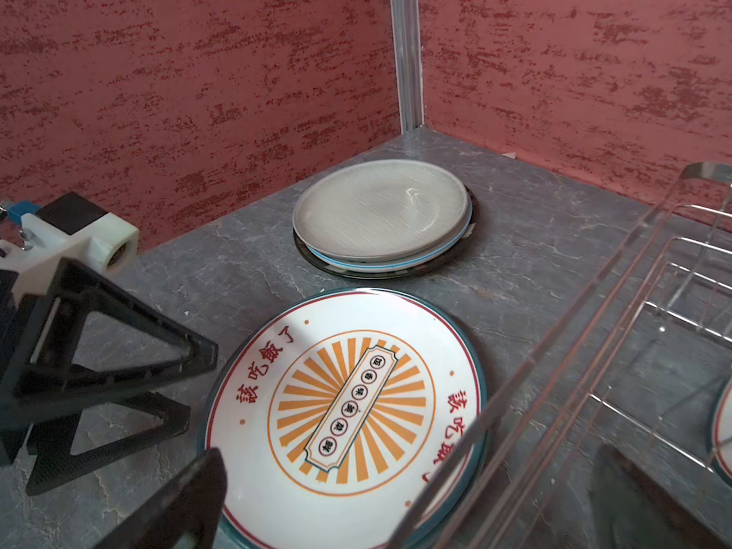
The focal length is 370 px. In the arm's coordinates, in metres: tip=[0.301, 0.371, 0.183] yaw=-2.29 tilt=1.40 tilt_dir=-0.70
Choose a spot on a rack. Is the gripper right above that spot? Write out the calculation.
Rack: pixel (627, 370)
Going straight down, the gripper lands: below the picture
Error right in the picture ≈ 0.167 m
Error up in the picture ≈ 0.141 m
Picture right, in the arm's axes = (cos(yaw), sin(yaw)) = (cos(-2.29), sin(-2.29)) = (-0.659, -0.752)
Picture up, in the arm's axes = (-sin(yaw), cos(yaw)) = (0.752, -0.659)
Move = error right × picture right + error up × picture up = 0.167 × (-0.659, -0.752) + 0.141 × (0.752, -0.659) = (-0.004, -0.219) m
New position = tip + move = (0.301, 0.371) + (-0.004, -0.219) = (0.297, 0.152) m
Distance to move = √((-0.004)² + (-0.219)²) = 0.219 m
Lined up (within 0.02 m)? 0.219 ≥ 0.02, so no
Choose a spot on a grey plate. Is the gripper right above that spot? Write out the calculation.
Grey plate: pixel (380, 209)
Going straight down, the gripper lands: below the picture
Error right in the picture ≈ -0.034 m
Error up in the picture ≈ 0.359 m
Picture right, in the arm's axes = (cos(yaw), sin(yaw)) = (cos(-2.29), sin(-2.29)) = (-0.659, -0.752)
Picture up, in the arm's axes = (-sin(yaw), cos(yaw)) = (0.752, -0.659)
Move = error right × picture right + error up × picture up = -0.034 × (-0.659, -0.752) + 0.359 × (0.752, -0.659) = (0.292, -0.211) m
New position = tip + move = (0.301, 0.371) + (0.292, -0.211) = (0.593, 0.160) m
Distance to move = √(0.292² + (-0.211)²) = 0.360 m
Lined up (within 0.02 m)? 0.360 ≥ 0.02, so no
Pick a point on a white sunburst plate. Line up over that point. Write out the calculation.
White sunburst plate: pixel (380, 426)
Going straight down, the gripper lands: below the picture
Error right in the picture ≈ -0.028 m
Error up in the picture ≈ 0.100 m
Picture right, in the arm's axes = (cos(yaw), sin(yaw)) = (cos(-2.29), sin(-2.29)) = (-0.659, -0.752)
Picture up, in the arm's axes = (-sin(yaw), cos(yaw)) = (0.752, -0.659)
Move = error right × picture right + error up × picture up = -0.028 × (-0.659, -0.752) + 0.100 × (0.752, -0.659) = (0.094, -0.045) m
New position = tip + move = (0.301, 0.371) + (0.094, -0.045) = (0.395, 0.326) m
Distance to move = √(0.094² + (-0.045)²) = 0.104 m
Already lined up (within 0.02 m)? 0.104 ≥ 0.02, so no
